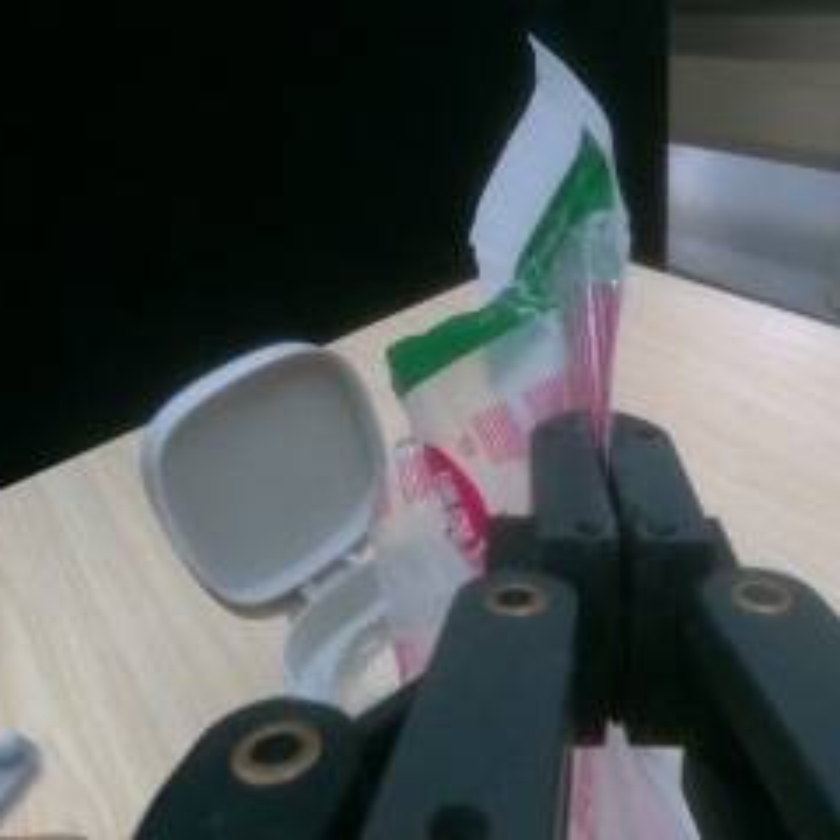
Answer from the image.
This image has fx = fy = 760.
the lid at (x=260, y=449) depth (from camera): 230 mm
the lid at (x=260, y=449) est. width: 75 mm
